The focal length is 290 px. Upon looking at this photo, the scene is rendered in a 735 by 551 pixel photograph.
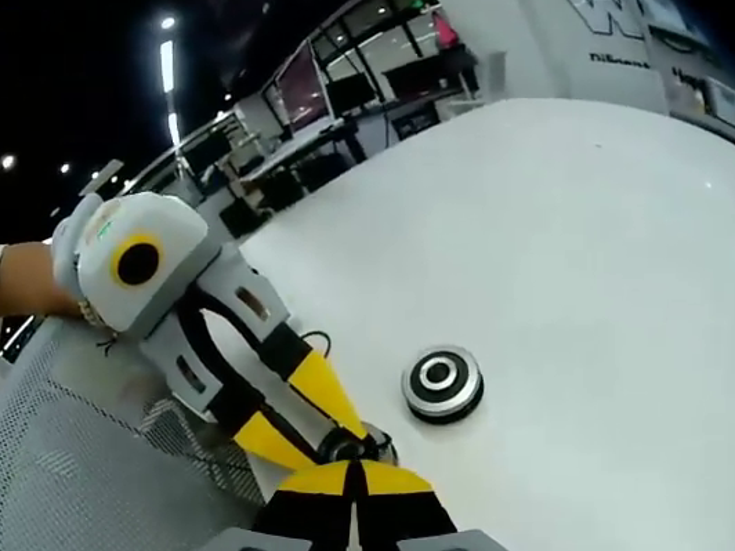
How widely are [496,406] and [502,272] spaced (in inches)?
4.28

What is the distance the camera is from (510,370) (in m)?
0.145

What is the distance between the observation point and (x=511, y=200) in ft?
0.920

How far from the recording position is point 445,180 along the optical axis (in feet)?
1.254

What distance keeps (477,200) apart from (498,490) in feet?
0.927

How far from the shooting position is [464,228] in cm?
27.2

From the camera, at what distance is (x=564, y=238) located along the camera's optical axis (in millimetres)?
208

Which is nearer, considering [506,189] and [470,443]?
[470,443]

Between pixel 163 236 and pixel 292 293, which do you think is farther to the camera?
pixel 292 293

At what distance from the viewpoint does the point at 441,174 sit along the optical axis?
0.402 m

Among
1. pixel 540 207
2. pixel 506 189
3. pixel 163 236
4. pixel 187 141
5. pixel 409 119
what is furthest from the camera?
pixel 187 141

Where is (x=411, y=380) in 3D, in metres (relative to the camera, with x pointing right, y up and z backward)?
(0.024, -0.055, -0.147)

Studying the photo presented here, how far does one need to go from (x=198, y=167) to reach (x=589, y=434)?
3.691 meters

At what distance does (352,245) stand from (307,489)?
0.912ft

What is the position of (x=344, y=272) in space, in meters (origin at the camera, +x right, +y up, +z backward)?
(-0.023, 0.003, -0.291)

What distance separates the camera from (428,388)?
135 millimetres

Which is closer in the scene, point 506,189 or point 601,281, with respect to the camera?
point 601,281

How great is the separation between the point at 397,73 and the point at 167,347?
3459mm

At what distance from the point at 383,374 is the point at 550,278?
13.9cm

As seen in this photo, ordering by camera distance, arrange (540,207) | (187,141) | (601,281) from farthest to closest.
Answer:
(187,141), (540,207), (601,281)

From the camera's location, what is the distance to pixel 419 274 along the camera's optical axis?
244mm

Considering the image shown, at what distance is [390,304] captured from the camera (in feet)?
0.749

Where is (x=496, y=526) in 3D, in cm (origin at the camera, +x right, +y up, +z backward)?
(6.0, -10.8, -8.3)
